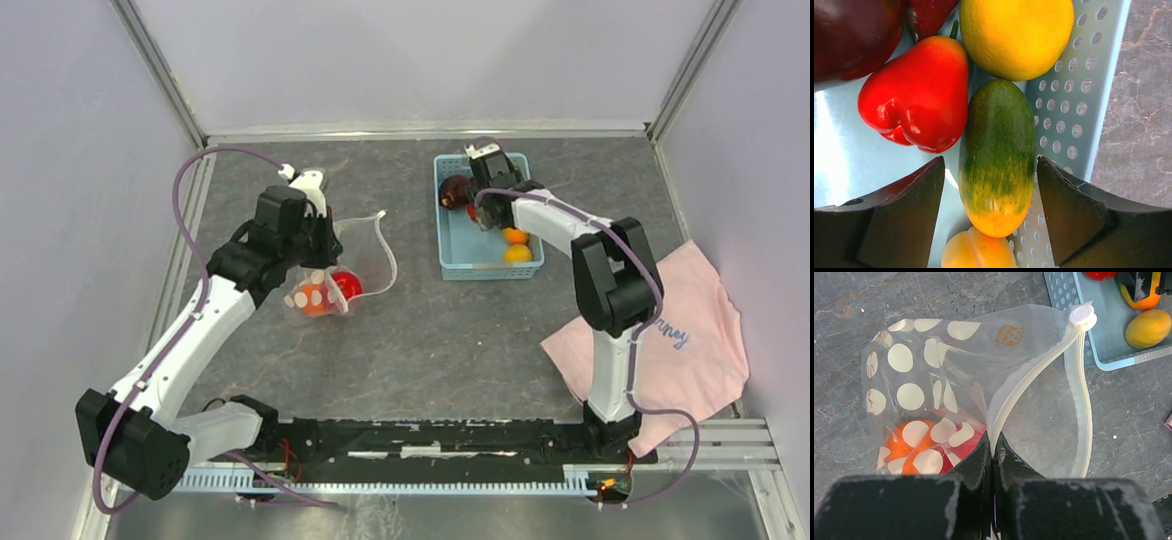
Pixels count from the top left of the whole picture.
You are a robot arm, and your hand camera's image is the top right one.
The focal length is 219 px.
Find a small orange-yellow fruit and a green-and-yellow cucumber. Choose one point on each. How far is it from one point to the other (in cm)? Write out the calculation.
Small orange-yellow fruit: at (976, 251), depth: about 16.9 cm
Green-and-yellow cucumber: at (998, 151), depth: about 13.5 cm
Gap across the image: about 8.3 cm
Depth gap = 16.9 - 13.5 = 3.4 cm
Total distance = sqrt(gap across the image^2 + depth gap^2) = sqrt(8.3^2 + 3.4^2) = 9.0 cm
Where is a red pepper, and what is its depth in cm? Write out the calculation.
Position in the image: (920, 95)
Edge pixels: (871, 75), (967, 103)
Size in pixels = sqrt((967 - 871)^2 + (103 - 75)^2) = 100 px
Real size: about 5.5 cm
Depth = focal length * real size / size in pixels = 219 * 5.5 / 100 = 12.0 cm
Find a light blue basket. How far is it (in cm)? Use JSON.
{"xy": [1071, 112], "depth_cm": 14.8}
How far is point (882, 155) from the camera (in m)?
0.168
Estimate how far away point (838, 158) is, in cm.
15.8
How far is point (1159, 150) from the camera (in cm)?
29.3
